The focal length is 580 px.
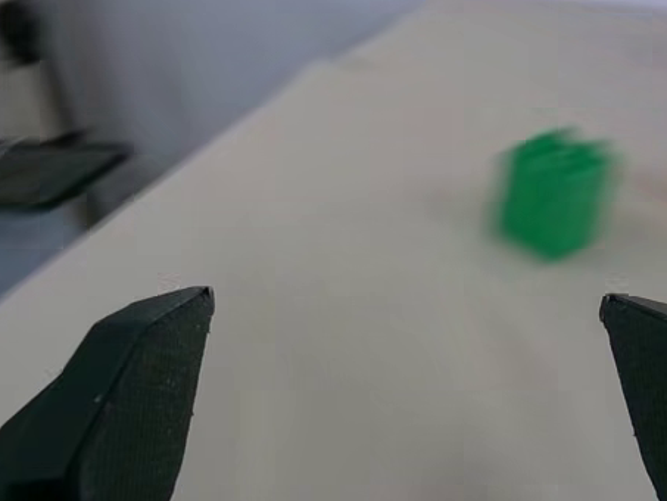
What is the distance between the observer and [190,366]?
92 millimetres

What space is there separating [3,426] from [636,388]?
86 mm

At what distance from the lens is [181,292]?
9.4 cm

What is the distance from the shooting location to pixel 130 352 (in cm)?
7.1

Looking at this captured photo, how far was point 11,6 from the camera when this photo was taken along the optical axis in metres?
0.836

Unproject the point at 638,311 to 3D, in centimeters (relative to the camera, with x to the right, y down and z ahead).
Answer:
(4.8, 1.0, 8.8)

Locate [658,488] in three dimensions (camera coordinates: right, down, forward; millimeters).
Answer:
(47, 34, 79)

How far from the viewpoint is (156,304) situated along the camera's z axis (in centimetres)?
8.6

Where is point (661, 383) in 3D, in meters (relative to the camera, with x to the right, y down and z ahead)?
(0.047, 0.019, 0.080)

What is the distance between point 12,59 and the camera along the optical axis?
840mm

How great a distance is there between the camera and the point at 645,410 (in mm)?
83

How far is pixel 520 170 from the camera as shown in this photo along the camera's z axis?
0.754 feet

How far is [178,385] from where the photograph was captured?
86 millimetres
